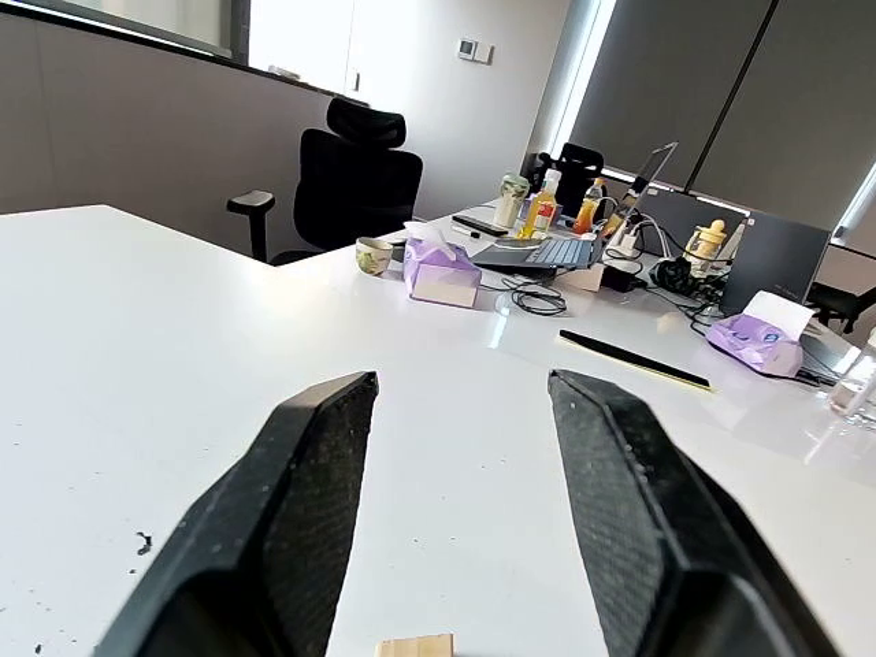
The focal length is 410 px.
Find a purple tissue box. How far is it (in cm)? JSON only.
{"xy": [435, 279], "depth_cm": 57.1}
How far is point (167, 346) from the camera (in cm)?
34.0
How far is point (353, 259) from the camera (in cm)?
65.3
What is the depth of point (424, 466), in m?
0.300
